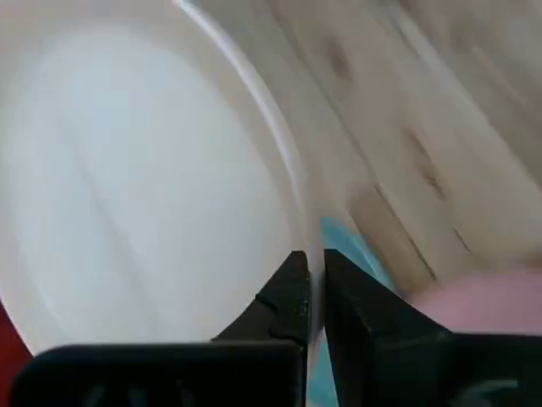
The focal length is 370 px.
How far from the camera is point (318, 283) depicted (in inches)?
3.56

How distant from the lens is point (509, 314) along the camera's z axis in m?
0.218

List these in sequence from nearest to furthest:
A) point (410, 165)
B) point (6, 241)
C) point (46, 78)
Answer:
point (46, 78), point (6, 241), point (410, 165)

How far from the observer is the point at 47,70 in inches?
5.94

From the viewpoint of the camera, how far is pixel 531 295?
0.689 feet

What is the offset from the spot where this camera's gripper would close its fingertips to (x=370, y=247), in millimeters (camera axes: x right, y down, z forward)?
(71, 18, 196)

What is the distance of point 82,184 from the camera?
0.167 metres

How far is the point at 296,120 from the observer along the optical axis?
36.6 centimetres

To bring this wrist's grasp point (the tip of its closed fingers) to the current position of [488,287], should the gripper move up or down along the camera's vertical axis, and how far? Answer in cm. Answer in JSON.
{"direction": "down", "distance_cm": 3.5}

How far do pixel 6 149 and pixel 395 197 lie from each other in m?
0.248

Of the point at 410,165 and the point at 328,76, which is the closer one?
the point at 410,165

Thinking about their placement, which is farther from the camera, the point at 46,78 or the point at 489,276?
the point at 489,276

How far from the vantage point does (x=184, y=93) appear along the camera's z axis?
0.420 feet

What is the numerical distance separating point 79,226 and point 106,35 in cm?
8.7

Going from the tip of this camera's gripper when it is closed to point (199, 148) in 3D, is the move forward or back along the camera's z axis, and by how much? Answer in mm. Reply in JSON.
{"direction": "forward", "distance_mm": 23}

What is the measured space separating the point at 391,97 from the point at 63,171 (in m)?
0.226

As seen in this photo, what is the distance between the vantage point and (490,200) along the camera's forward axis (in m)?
0.227

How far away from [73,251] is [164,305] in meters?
0.056

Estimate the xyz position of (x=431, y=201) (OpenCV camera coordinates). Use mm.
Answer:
(115, -1, 259)

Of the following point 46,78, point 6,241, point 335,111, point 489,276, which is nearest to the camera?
point 46,78

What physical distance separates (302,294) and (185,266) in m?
0.083

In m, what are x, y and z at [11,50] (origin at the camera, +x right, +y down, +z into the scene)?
(-0.104, -0.061, 0.148)

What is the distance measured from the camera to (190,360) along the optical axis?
3.5 centimetres

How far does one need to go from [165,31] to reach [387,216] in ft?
0.728

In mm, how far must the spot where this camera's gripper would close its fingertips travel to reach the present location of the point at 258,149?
41

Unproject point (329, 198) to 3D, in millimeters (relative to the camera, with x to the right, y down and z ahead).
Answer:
(54, -5, 339)

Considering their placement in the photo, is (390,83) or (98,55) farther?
(390,83)
